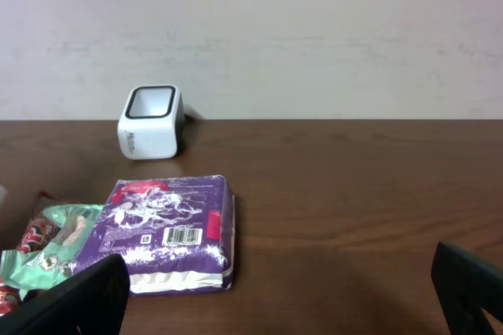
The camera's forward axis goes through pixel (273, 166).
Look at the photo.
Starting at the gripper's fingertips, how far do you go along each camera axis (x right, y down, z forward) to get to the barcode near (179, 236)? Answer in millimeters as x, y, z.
(-79, 25, 159)
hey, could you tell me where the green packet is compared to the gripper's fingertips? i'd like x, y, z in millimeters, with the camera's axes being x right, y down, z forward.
(-195, 51, 153)
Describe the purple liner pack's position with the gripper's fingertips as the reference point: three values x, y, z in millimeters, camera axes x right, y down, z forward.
(-94, 16, 169)
